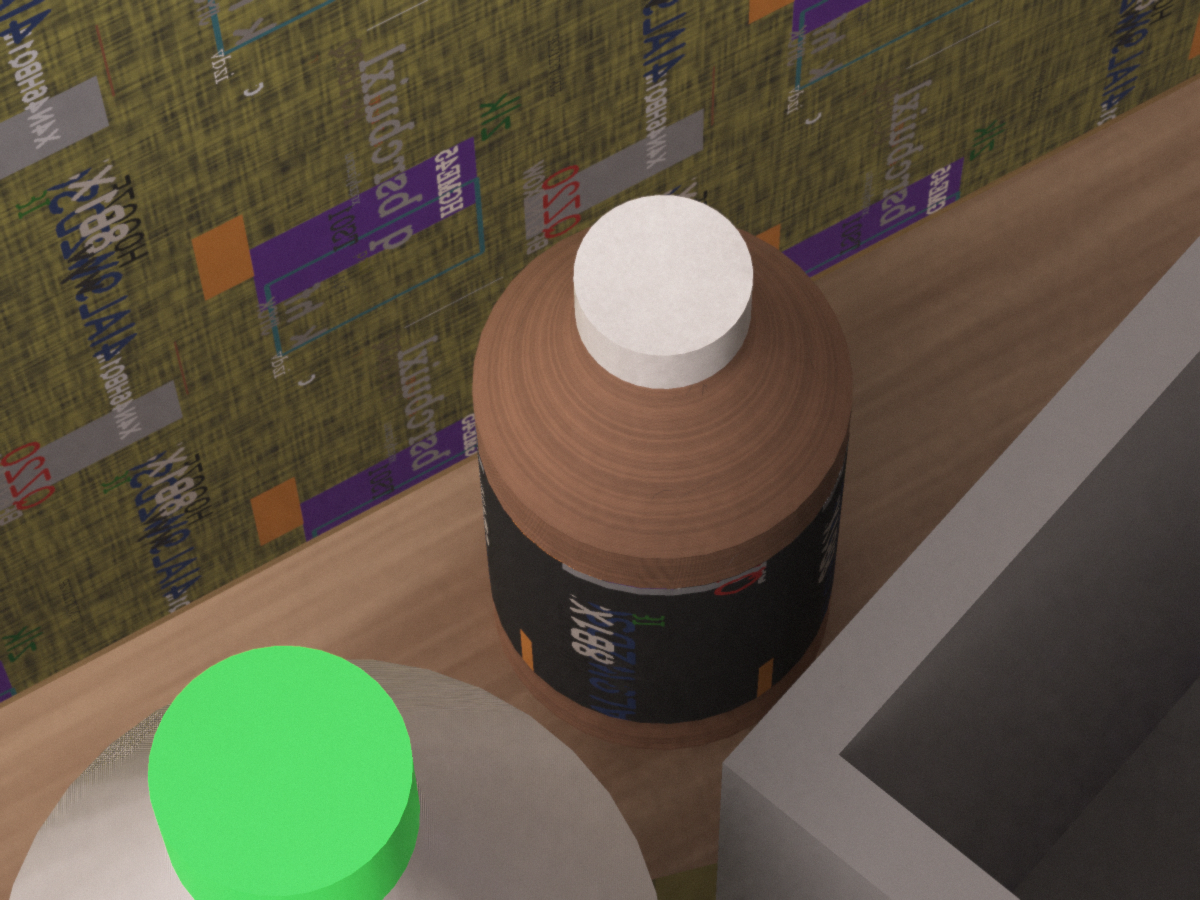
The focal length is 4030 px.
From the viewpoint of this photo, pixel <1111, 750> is 0.76m away.
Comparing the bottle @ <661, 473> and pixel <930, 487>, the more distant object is pixel <930, 487>.
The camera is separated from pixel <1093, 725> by 0.72m.
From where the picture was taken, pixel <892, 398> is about 0.82m away.
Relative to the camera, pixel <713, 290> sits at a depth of 0.67m.
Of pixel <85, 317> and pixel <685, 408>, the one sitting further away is pixel <85, 317>.
